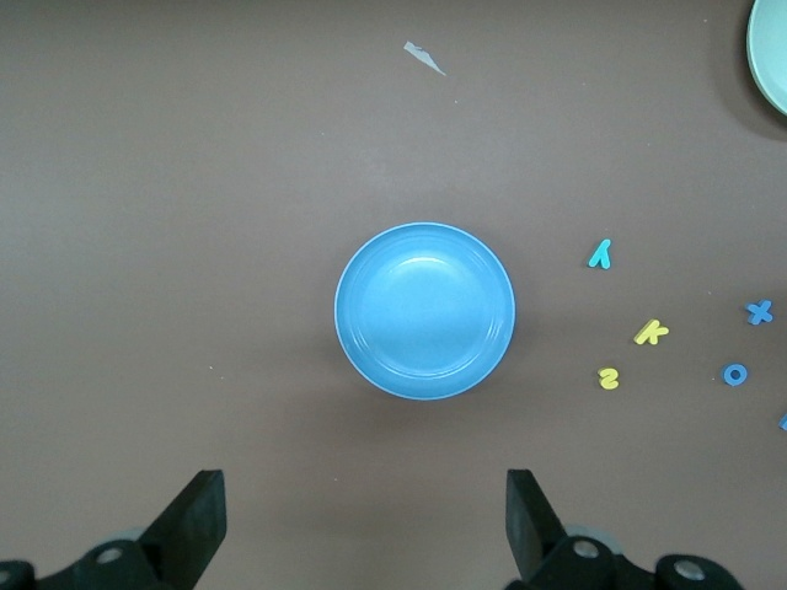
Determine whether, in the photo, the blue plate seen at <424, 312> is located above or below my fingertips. Above
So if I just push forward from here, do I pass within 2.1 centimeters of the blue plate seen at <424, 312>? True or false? False
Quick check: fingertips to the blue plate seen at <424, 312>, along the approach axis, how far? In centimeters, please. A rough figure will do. Approx. 38 centimeters
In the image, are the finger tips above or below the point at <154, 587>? Above
